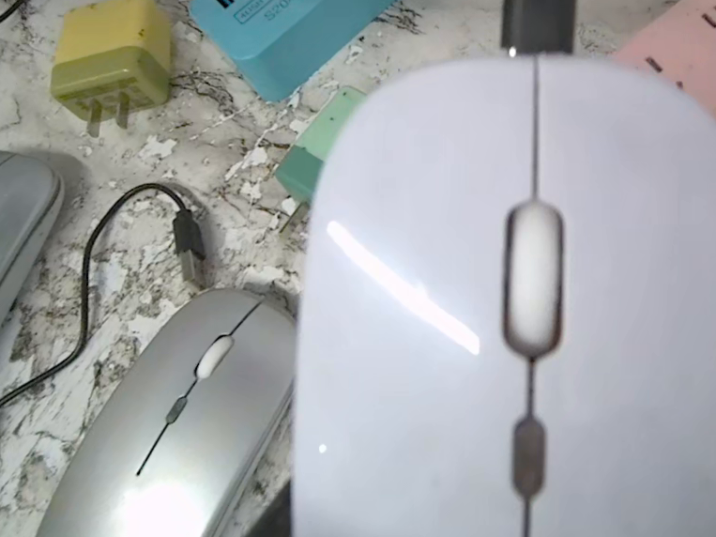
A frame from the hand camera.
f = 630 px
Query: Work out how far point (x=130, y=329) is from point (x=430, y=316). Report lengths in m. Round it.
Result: 0.23 metres
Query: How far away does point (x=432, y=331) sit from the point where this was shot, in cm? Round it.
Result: 7 centimetres
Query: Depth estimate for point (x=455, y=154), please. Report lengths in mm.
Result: 72 millimetres
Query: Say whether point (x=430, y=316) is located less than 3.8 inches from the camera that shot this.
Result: yes
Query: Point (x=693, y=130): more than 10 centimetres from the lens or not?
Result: no
